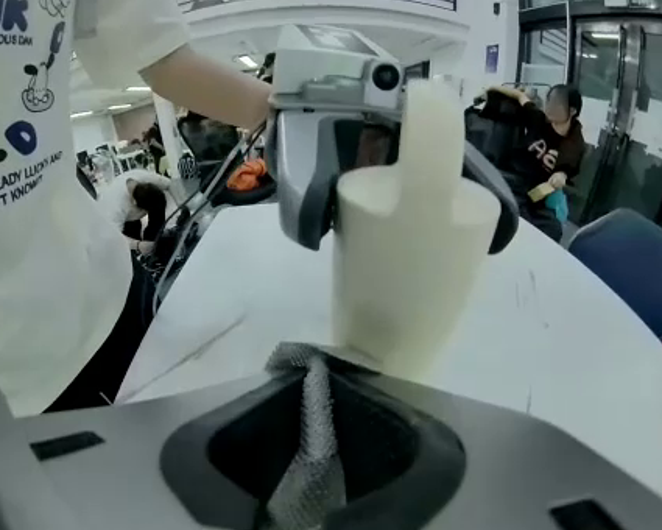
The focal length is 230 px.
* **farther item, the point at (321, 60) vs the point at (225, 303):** point at (225, 303)
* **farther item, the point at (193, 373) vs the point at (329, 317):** point at (329, 317)
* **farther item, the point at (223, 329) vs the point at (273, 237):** point at (273, 237)
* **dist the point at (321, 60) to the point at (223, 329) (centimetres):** 26.3
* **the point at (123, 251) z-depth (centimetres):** 23.3
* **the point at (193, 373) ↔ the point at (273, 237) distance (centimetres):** 25.9
